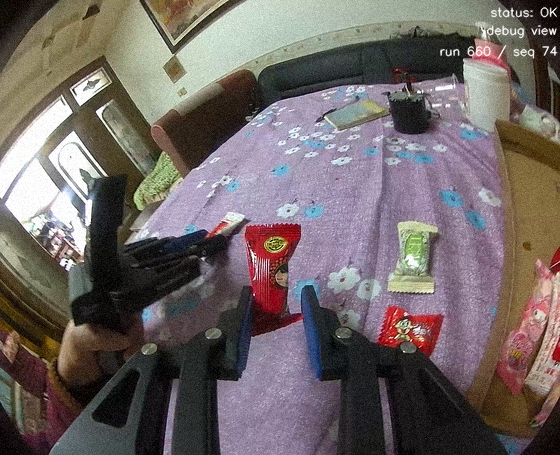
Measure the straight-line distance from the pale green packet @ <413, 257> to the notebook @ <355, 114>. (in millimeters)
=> 316 millimetres
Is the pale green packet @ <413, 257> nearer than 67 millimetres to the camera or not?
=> No
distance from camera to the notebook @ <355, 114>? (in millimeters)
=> 332 millimetres
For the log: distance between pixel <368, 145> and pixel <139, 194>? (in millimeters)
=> 2518 millimetres
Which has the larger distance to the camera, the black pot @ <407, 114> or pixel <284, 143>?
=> Pixel <284, 143>
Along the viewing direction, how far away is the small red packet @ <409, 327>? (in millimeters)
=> 105 millimetres
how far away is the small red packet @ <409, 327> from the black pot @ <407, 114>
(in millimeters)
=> 274 millimetres
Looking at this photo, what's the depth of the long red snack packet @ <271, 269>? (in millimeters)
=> 116 millimetres
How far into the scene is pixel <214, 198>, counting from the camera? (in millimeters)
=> 332 millimetres
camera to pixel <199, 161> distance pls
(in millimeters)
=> 1305 millimetres
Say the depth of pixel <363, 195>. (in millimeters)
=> 206 millimetres
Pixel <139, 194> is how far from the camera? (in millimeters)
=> 2067 millimetres
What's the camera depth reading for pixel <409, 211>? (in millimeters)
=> 171 millimetres
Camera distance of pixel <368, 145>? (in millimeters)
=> 262 millimetres
